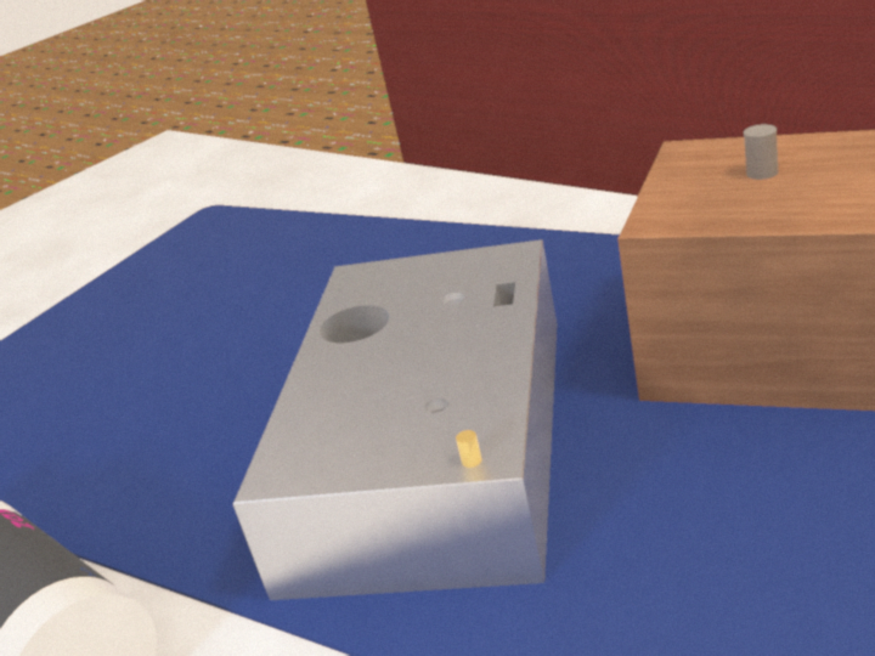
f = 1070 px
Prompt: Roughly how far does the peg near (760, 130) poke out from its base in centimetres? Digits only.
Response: 1.8

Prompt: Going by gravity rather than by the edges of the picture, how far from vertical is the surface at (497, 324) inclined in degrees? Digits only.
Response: 90

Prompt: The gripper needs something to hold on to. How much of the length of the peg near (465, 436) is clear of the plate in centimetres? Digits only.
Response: 1.0

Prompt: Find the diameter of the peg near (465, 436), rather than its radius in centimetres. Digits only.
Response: 0.7

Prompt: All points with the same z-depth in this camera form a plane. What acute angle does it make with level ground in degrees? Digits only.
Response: 61

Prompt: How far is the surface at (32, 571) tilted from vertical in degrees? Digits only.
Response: 78

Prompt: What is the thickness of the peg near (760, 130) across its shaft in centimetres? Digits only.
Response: 1.2

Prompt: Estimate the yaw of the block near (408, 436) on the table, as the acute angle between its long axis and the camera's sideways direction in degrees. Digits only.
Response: 83

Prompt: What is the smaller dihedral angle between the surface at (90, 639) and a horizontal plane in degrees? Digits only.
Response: 90

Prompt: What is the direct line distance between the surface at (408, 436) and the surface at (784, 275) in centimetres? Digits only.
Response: 14.9

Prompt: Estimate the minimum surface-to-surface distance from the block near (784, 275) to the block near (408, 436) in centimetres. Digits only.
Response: 3.6

